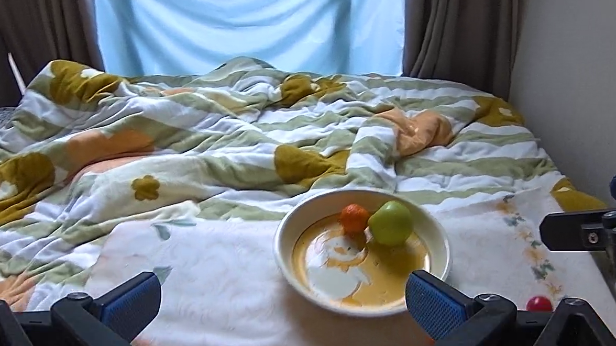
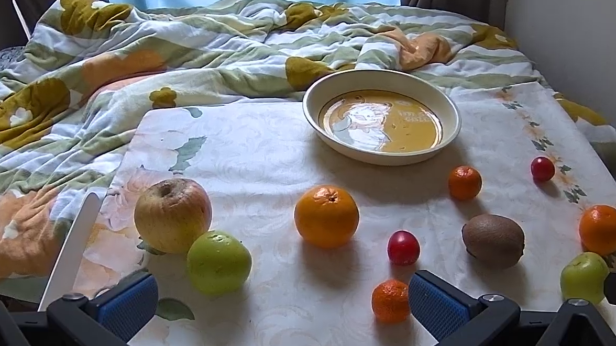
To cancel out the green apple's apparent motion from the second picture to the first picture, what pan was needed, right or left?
right

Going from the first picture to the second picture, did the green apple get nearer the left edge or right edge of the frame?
left edge

